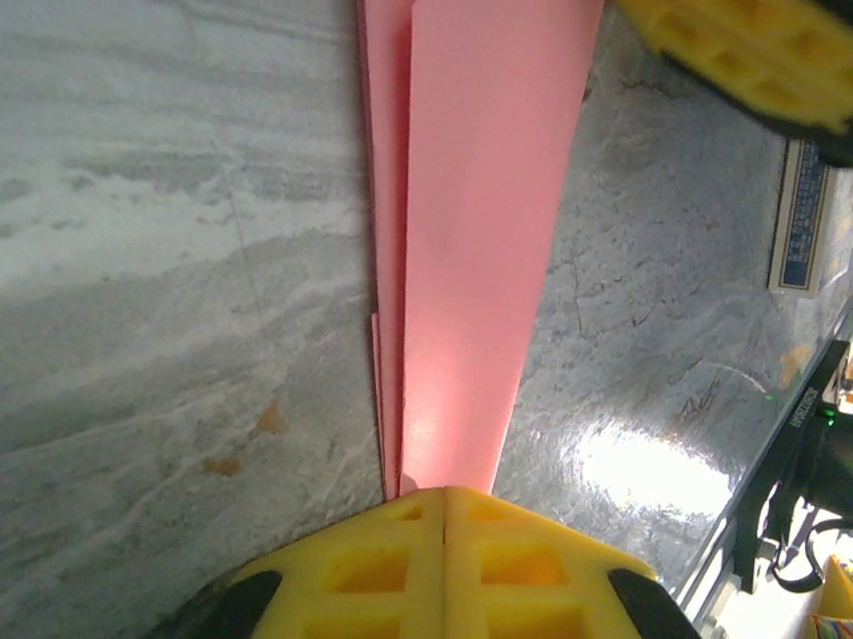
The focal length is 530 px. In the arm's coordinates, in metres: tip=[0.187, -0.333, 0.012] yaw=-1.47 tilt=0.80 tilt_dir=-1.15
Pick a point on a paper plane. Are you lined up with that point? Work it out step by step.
Paper plane: pixel (481, 241)
Where the gripper would land if lowered straight down: (432, 512)
Error right in the image ≈ 0.010 m
Error up in the image ≈ 0.048 m
Image right, in the arm's axes = (cos(yaw), sin(yaw)) = (cos(-1.47), sin(-1.47)) = (0.101, -0.995)
Image up, in the arm's axes = (-sin(yaw), cos(yaw)) = (0.995, 0.101)
Move = error right × image right + error up × image up = 0.010 × (0.101, -0.995) + 0.048 × (0.995, 0.101) = (0.049, -0.005) m
New position = tip + move = (0.187, -0.333) + (0.049, -0.005) = (0.236, -0.338) m
Length of the move = √(0.049² + (-0.005)²) = 0.049 m
Lined up (within 0.02 m)? 0.049 ≥ 0.02, so no
